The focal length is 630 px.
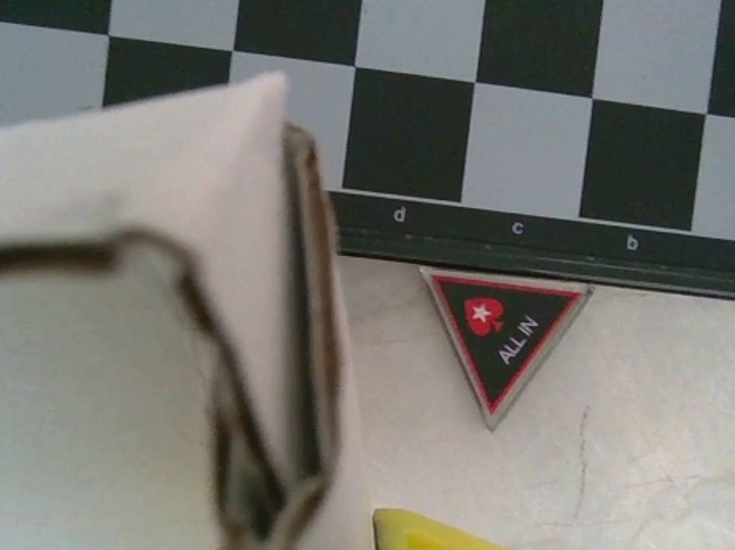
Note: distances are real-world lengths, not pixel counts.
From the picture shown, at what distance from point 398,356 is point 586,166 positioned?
0.321 feet

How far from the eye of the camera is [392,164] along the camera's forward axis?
0.21m

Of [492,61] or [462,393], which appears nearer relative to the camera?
[492,61]

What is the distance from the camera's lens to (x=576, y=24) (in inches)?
8.28

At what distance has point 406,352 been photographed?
0.25 m

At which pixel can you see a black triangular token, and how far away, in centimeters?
(506, 337), 24.1 centimeters

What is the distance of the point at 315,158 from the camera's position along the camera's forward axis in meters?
0.20

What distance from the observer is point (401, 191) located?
0.675 ft

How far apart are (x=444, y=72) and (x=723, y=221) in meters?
0.11

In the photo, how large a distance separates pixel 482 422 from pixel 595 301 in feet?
0.22

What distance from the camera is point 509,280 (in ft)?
0.79

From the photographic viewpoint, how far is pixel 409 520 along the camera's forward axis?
0.273 ft

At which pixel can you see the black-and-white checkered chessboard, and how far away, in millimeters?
(490, 80), 208 millimeters

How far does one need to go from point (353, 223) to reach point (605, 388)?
12.7cm

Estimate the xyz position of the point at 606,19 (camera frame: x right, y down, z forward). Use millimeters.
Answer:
(79, -84, 211)

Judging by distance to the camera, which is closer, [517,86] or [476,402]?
[517,86]

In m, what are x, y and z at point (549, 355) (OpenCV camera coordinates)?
(0.070, 0.031, 0.241)

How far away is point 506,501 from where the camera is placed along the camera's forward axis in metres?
0.25
